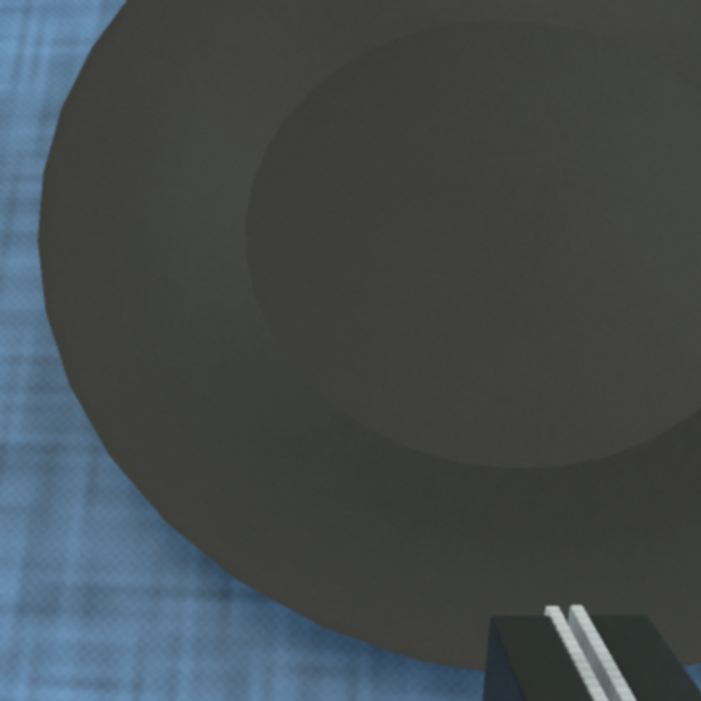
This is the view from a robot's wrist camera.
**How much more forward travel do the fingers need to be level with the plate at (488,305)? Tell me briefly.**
Roughly 13.4 cm.

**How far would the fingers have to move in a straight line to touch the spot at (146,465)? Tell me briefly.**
11.3 cm away.

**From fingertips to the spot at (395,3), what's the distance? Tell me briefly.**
roughly 19.9 cm

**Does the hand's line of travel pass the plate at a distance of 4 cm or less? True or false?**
true

